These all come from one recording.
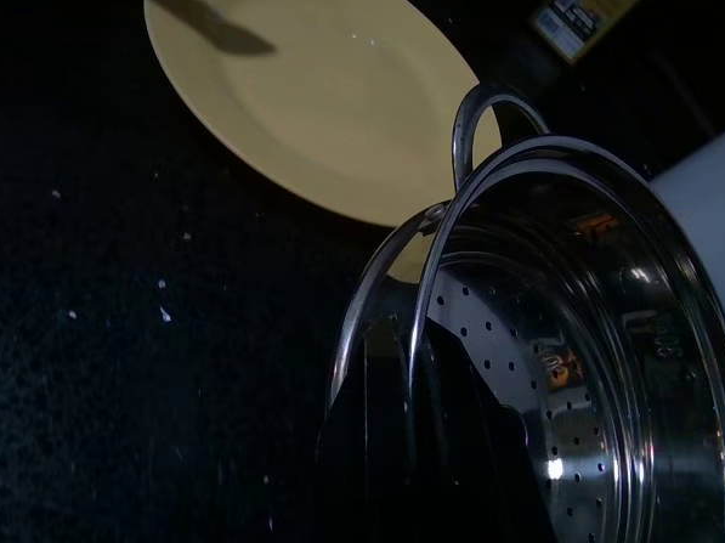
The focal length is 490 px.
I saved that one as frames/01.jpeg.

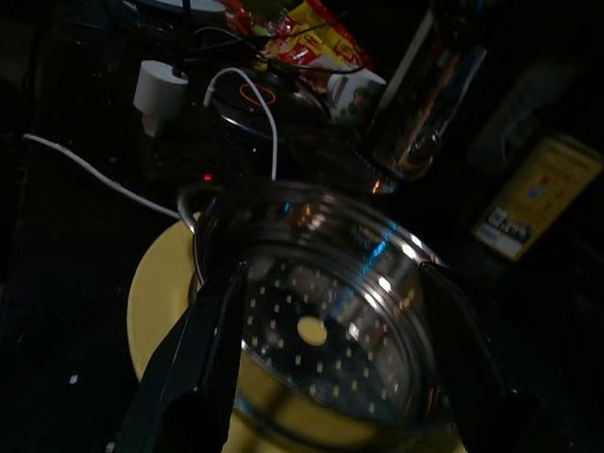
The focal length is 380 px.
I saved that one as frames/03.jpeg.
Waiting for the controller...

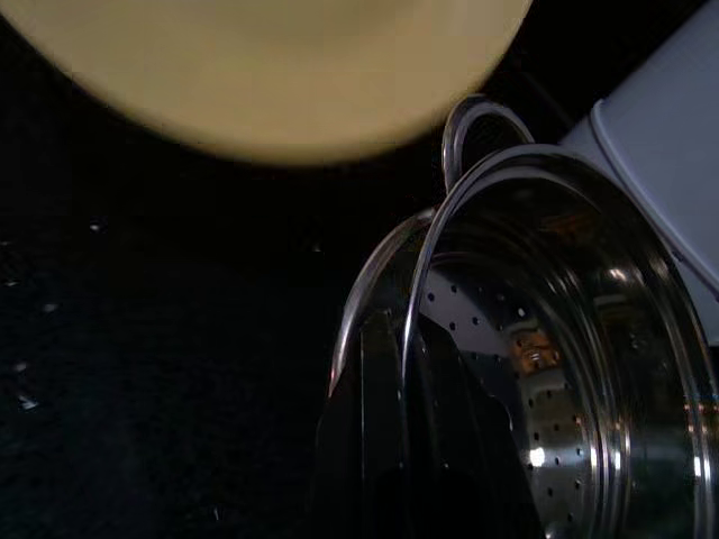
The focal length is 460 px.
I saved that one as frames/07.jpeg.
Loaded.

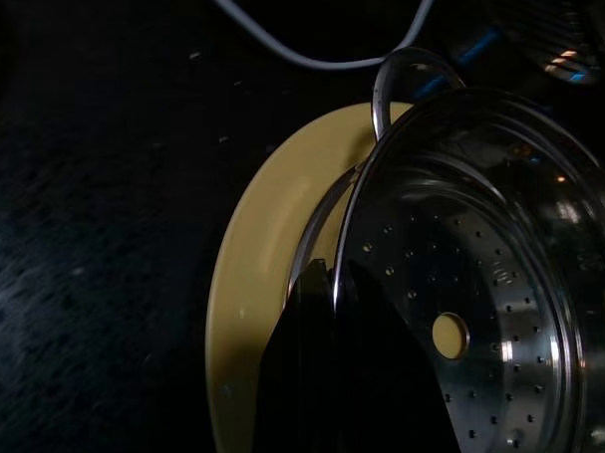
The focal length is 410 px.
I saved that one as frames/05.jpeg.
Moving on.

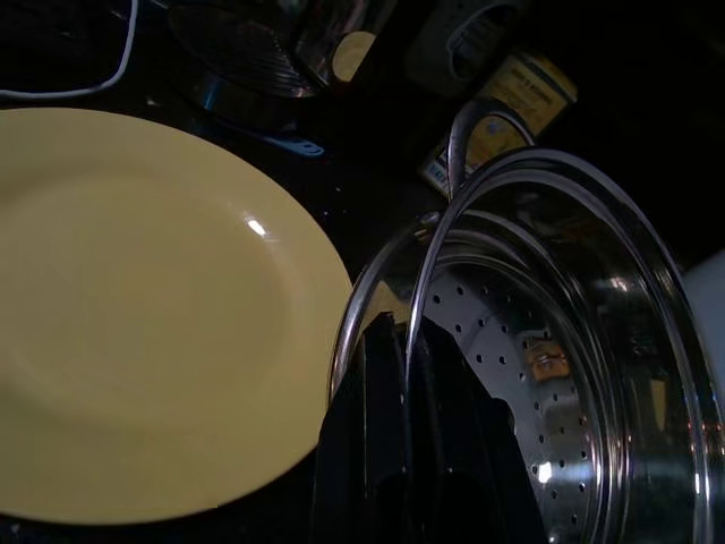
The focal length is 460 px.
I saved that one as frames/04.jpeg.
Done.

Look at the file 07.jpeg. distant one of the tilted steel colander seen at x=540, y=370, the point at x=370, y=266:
tilted steel colander seen at x=540, y=370
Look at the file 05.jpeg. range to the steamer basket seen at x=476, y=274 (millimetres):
191
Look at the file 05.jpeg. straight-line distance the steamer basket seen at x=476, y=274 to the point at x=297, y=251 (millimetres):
99
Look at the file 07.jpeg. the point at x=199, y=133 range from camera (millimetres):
140
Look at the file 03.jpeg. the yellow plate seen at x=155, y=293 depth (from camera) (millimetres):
167
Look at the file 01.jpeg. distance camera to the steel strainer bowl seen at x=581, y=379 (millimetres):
205
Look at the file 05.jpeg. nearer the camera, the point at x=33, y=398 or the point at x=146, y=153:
point at x=33, y=398
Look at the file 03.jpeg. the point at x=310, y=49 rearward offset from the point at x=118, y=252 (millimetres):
386
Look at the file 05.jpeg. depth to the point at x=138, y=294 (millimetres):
141
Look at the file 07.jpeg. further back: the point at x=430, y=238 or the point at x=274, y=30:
point at x=274, y=30
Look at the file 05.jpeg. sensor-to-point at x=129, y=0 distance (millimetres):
168
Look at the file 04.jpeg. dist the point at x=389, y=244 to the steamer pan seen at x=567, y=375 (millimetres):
118
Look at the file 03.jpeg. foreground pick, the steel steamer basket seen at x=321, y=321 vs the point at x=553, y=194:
steel steamer basket seen at x=321, y=321
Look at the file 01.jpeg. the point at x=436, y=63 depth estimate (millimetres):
323
